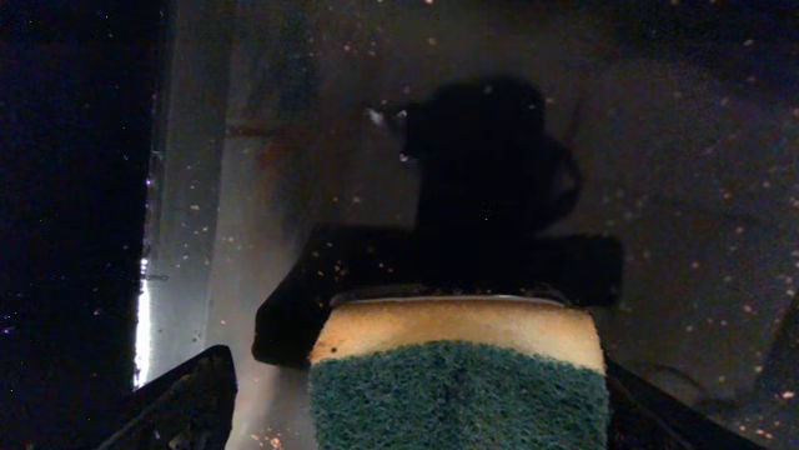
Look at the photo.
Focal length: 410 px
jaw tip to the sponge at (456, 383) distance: 19 mm.
